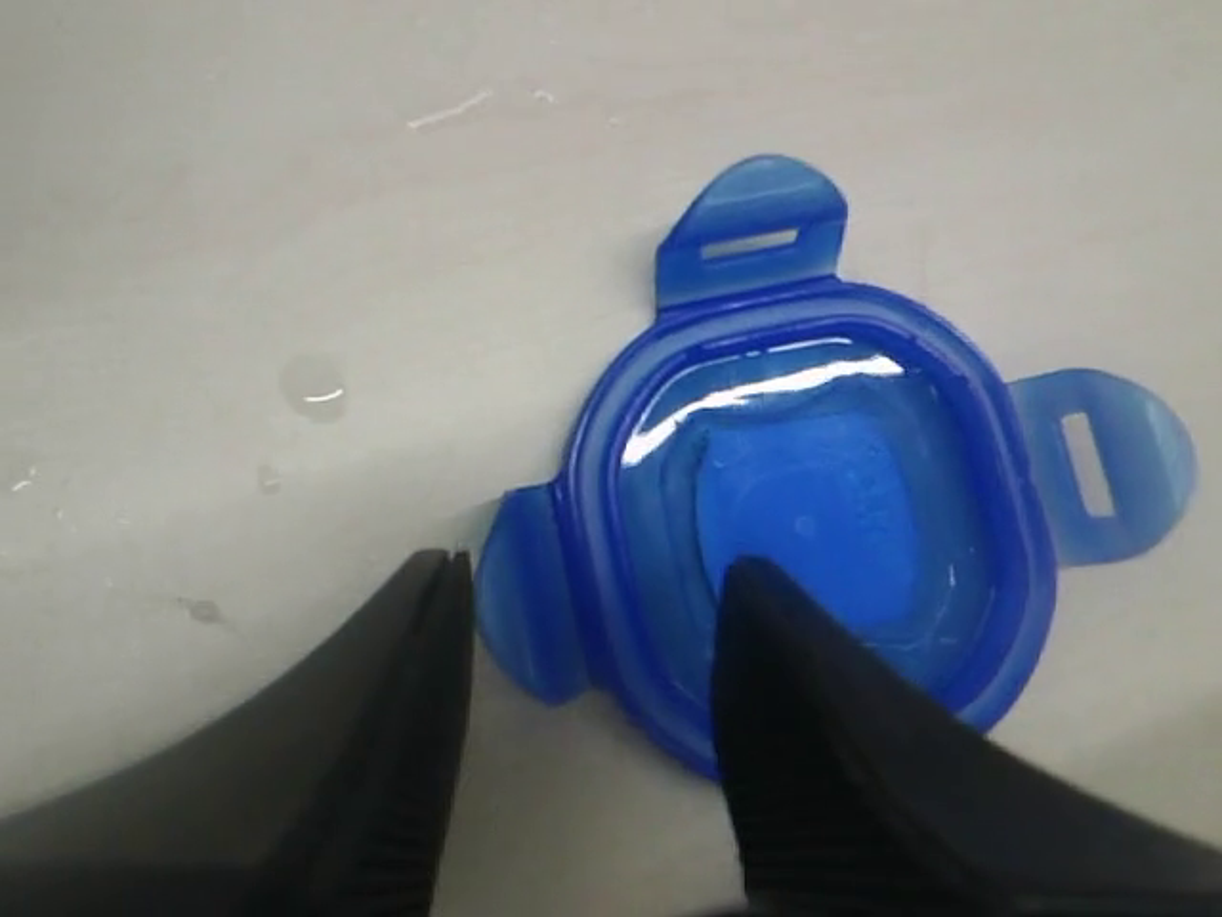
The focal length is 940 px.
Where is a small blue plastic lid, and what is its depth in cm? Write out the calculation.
Pixel: (799, 419)
Opposite edges: (600, 381), (1032, 669)
Apparent size = √((1032 − 600)² + (669 − 381)²) = 519 px
Real size ≈ 8.8 cm
Depth = focal length × real size ÷ apparent size = 940 × 8.8 ÷ 519 = 15.9 cm
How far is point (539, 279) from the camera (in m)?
0.172
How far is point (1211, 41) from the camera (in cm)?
19.7
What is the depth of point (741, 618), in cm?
11.0
